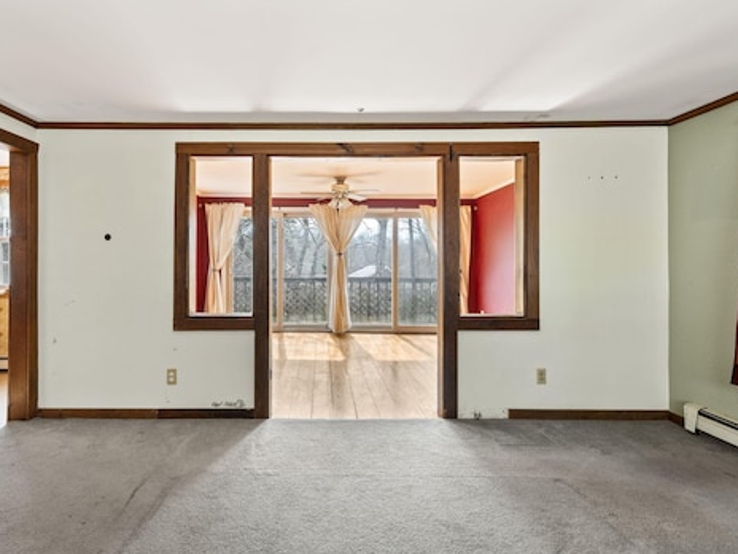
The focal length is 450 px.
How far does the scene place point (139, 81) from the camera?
2473 mm

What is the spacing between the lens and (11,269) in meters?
3.06

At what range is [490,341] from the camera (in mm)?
3524

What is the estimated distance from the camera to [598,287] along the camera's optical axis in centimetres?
357

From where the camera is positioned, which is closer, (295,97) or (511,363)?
(295,97)

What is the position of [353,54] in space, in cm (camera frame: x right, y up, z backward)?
(-8, 113, -224)

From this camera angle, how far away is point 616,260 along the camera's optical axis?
357 centimetres

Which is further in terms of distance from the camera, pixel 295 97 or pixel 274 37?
pixel 295 97

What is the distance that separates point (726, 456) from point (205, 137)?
159 inches

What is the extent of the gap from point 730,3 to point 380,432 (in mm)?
2873

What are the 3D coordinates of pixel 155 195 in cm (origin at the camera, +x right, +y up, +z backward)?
(-165, 63, -325)

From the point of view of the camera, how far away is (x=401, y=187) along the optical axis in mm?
6641

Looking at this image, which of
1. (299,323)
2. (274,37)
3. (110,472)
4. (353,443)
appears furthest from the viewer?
(299,323)

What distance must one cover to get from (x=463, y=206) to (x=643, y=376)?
4449mm

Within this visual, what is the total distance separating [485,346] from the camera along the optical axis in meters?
3.52

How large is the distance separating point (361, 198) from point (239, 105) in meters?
3.96

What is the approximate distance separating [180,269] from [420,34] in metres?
2.34

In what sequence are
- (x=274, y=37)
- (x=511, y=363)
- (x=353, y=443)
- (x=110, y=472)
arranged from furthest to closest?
(x=511, y=363)
(x=353, y=443)
(x=110, y=472)
(x=274, y=37)

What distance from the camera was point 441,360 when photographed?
3537 mm

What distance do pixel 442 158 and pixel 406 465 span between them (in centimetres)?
221

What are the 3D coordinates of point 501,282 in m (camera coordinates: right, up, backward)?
(1.88, -0.07, -6.66)

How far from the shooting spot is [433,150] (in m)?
3.46

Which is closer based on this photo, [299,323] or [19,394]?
[19,394]
